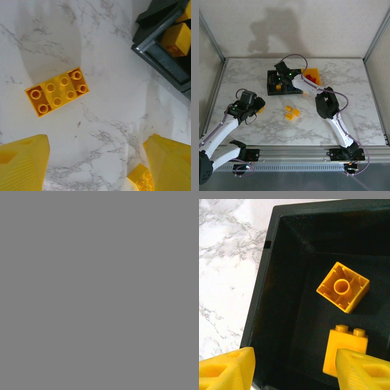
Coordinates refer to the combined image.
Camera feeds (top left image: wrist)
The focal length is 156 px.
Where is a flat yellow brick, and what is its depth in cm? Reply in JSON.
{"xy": [57, 96], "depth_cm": 16.6}
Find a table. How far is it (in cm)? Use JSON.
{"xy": [5, 32], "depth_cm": 15.6}
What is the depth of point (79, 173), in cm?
20.7
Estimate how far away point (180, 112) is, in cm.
29.8
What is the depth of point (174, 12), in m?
0.166
